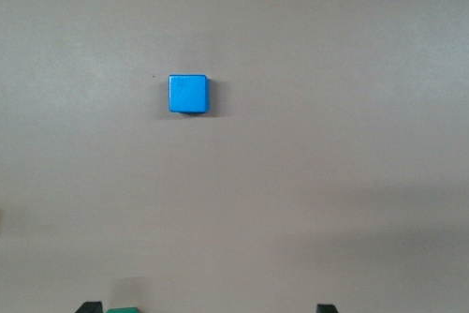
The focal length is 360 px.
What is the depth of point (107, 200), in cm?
56.4
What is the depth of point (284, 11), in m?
0.511
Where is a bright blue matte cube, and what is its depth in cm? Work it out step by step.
Position in the image: (188, 88)
Endpoints: (168, 93), (208, 93)
Span in the image = 208 − 168 = 40 px
Real span ≈ 5.2 cm
Distance = focal length × real span ÷ span in the image = 360 × 5.2 ÷ 40 = 46.8 cm
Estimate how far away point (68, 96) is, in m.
0.537
